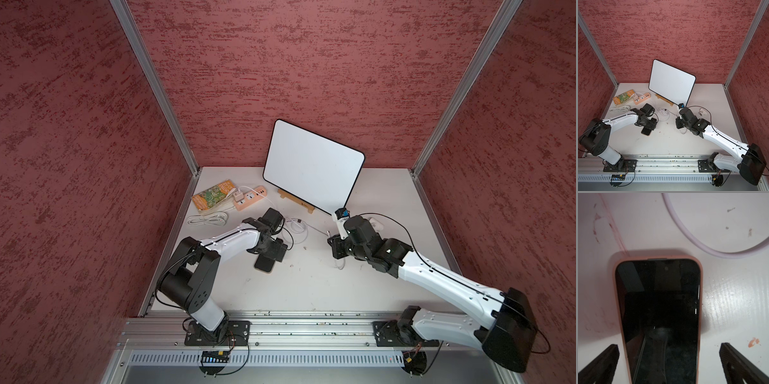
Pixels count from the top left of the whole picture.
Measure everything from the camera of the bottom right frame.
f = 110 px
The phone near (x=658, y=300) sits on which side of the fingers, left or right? From what I can see, left.
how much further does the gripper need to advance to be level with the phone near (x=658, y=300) Something like 1.9 centimetres.
